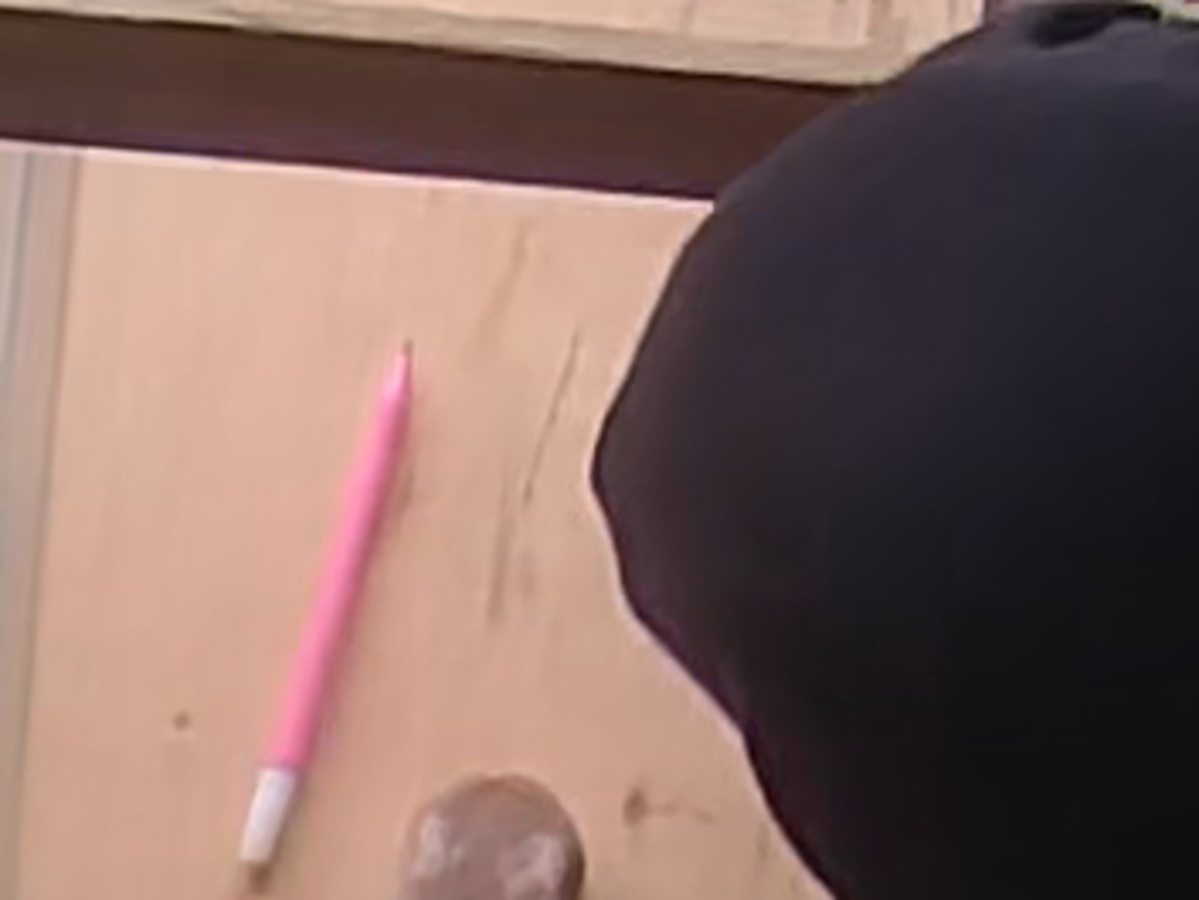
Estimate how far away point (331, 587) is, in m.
0.629
